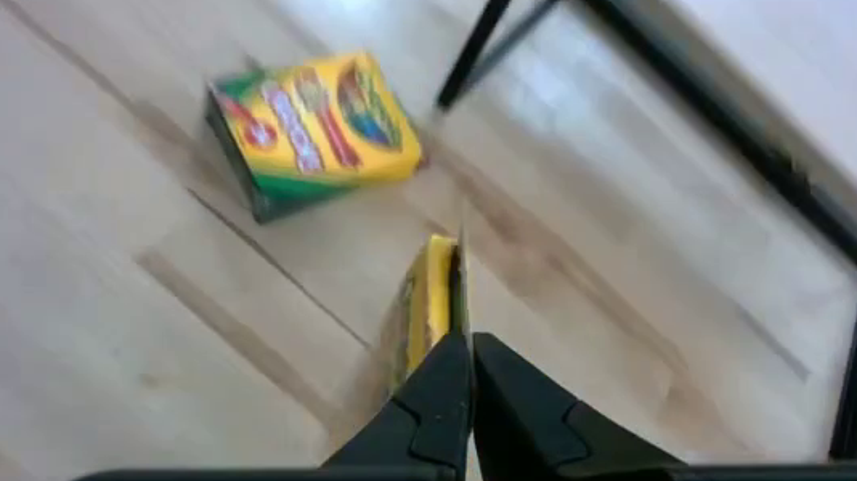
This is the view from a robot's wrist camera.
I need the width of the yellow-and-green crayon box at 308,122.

Around 10.4 centimetres

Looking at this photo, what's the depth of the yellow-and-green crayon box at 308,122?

Around 28.9 centimetres

